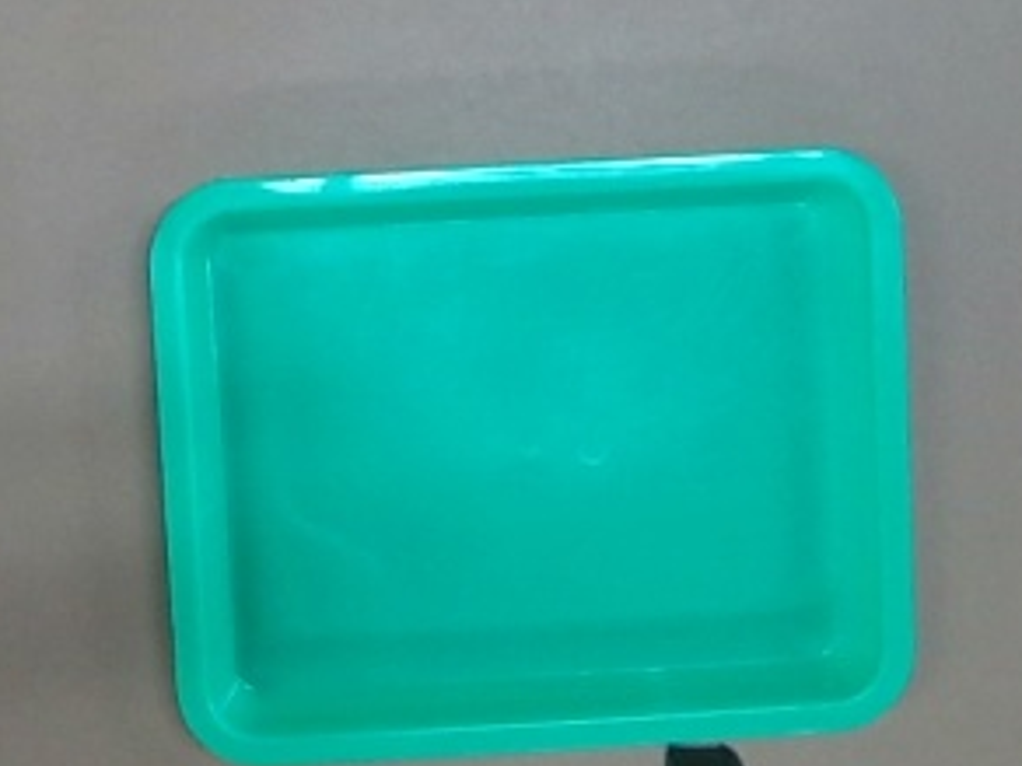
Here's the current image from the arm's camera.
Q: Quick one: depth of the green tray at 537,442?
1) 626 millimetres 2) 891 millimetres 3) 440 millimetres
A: 1)
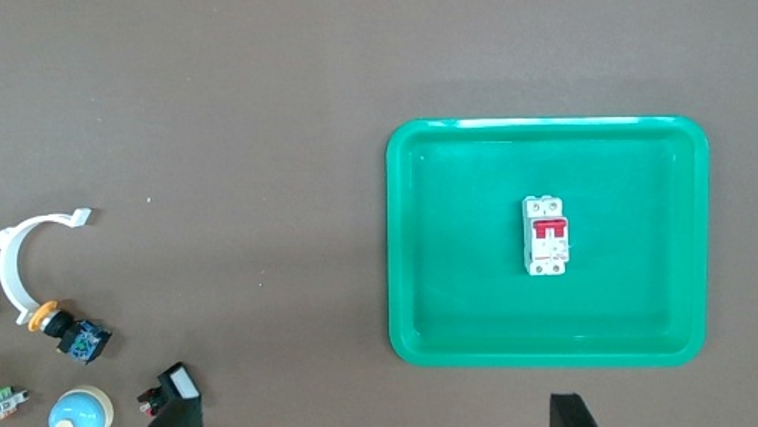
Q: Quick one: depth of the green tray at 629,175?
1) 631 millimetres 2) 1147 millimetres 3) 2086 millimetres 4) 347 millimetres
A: 1)
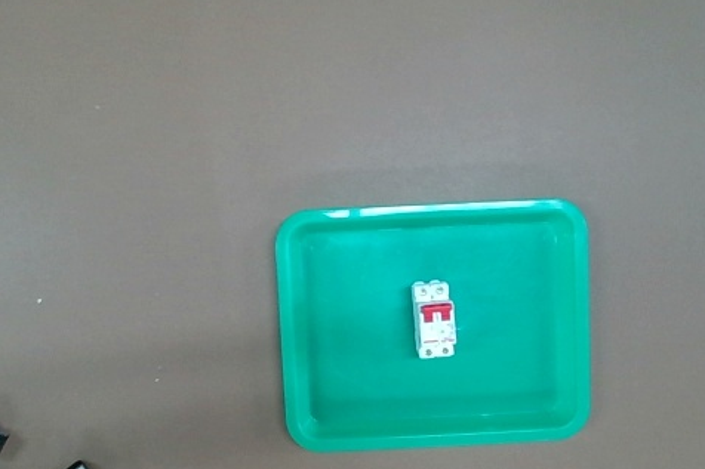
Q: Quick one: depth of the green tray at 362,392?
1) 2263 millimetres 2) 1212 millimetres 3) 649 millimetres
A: 3)
